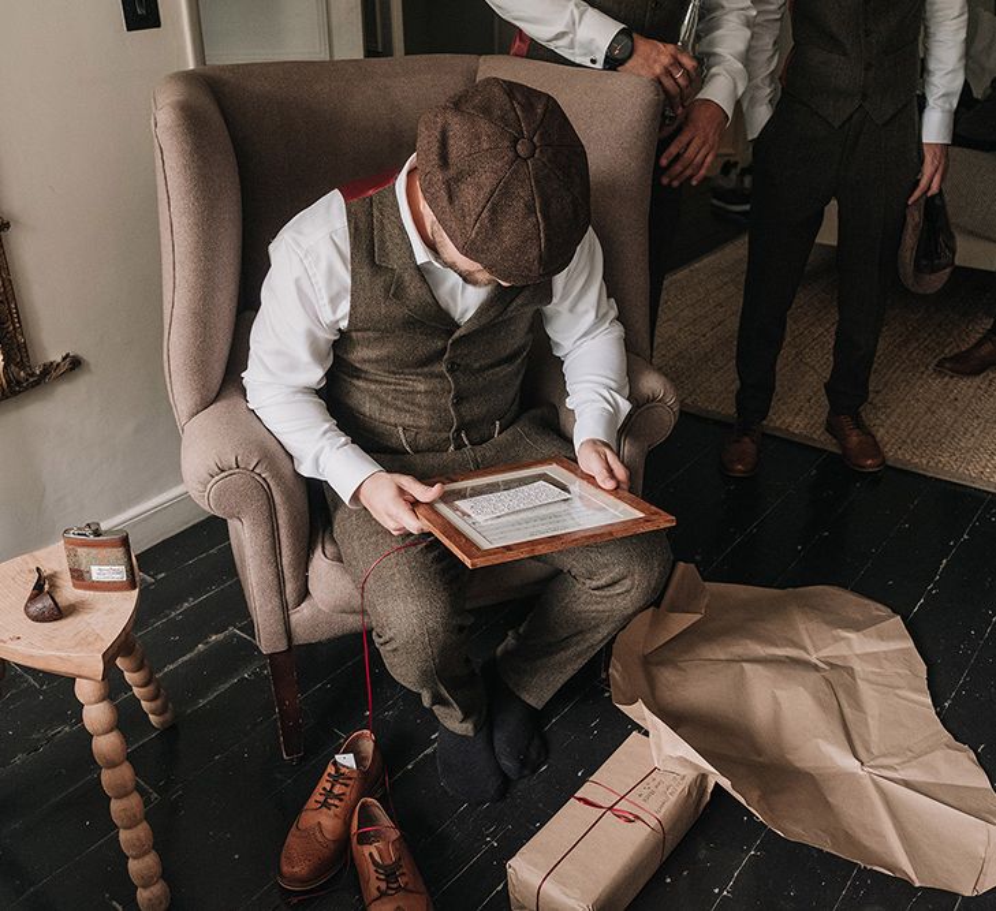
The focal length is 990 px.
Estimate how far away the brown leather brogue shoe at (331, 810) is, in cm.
137.1
